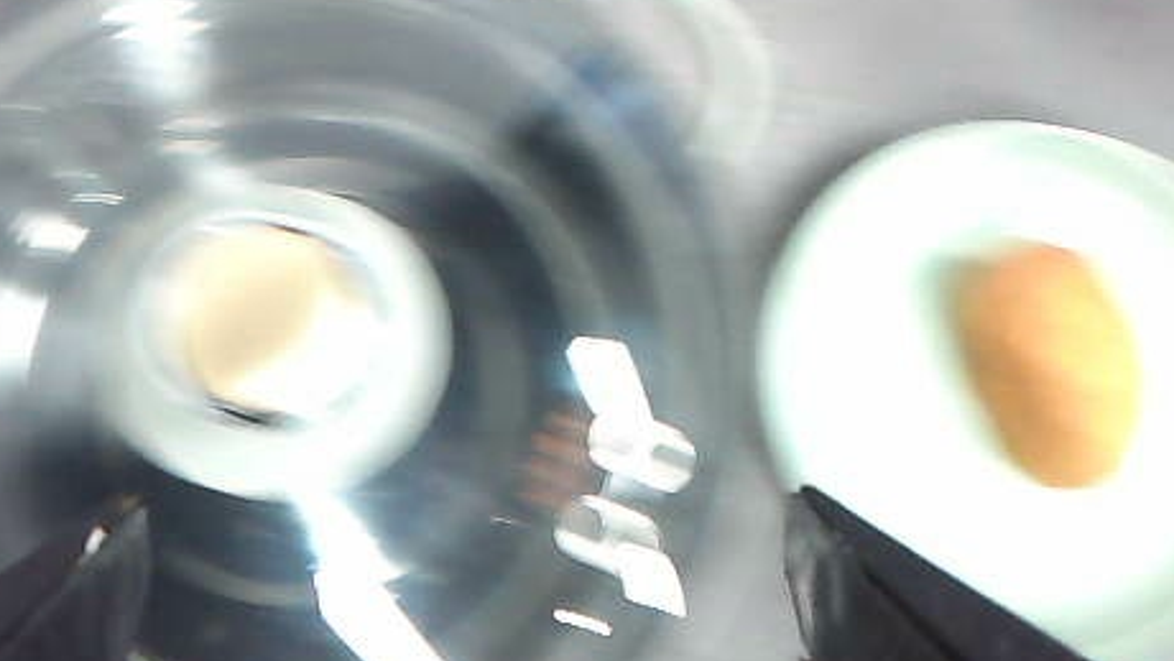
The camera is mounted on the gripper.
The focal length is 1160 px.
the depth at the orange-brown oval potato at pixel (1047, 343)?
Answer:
0.405 meters
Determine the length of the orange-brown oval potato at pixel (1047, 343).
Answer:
0.084 meters
